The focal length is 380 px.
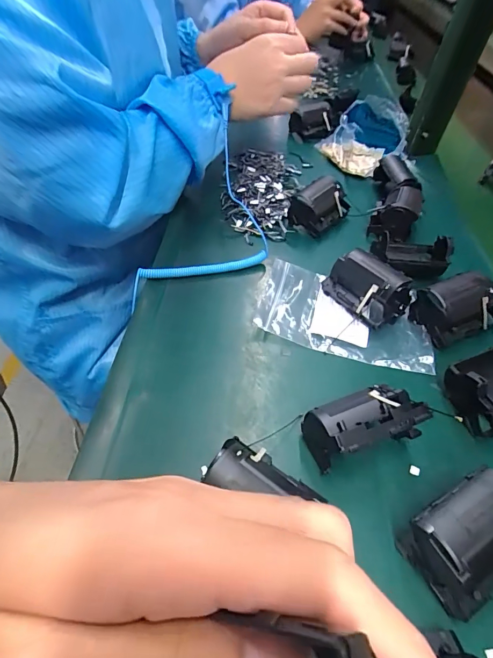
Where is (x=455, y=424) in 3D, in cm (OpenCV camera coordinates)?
(15.7, 7.2, 28.2)

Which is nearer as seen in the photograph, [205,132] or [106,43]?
[106,43]

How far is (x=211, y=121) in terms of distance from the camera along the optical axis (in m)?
0.399

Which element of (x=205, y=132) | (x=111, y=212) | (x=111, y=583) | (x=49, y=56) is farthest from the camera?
(x=205, y=132)

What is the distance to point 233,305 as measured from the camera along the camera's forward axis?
0.351 meters

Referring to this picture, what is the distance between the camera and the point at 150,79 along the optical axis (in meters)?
0.381

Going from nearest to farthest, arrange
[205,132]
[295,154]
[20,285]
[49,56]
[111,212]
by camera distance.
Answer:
[49,56] < [111,212] < [205,132] < [20,285] < [295,154]

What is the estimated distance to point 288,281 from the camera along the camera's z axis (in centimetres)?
36.7

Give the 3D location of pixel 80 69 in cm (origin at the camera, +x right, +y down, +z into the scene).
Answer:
(-12.5, -19.5, 28.3)

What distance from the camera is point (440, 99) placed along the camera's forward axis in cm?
51.8

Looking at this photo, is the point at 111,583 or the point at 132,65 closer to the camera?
the point at 111,583

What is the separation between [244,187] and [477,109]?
1.072 metres

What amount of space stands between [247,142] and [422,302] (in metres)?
0.431

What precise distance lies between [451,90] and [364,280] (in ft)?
1.200

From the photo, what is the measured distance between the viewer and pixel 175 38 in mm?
520

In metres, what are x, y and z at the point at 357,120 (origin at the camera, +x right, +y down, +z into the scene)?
(0.168, -0.316, 0.570)

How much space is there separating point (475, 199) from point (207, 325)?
0.524m

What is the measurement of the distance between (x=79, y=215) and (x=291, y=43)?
30.7 centimetres

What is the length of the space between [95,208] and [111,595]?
311 mm

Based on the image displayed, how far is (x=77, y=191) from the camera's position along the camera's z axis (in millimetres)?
315

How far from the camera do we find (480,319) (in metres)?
0.331

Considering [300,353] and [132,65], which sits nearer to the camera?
[300,353]

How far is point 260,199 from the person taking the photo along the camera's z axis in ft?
1.499
